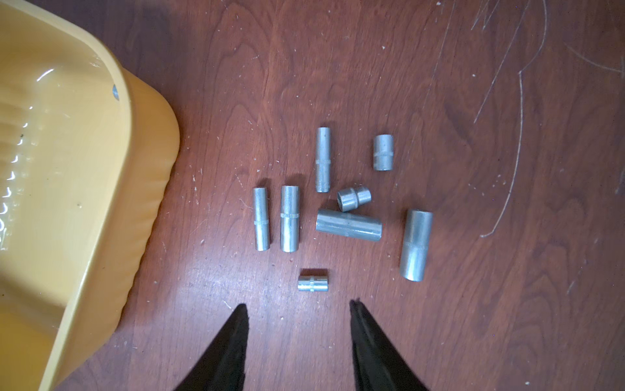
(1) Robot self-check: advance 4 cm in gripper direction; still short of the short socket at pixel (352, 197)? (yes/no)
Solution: yes
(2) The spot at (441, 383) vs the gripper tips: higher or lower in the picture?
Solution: lower
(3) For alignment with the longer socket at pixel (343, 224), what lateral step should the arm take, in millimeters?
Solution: right: 27
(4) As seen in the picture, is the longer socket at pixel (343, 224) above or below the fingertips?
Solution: above
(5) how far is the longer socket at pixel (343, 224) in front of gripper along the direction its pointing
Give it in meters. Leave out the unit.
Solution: 0.069
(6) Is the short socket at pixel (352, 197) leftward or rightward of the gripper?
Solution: right
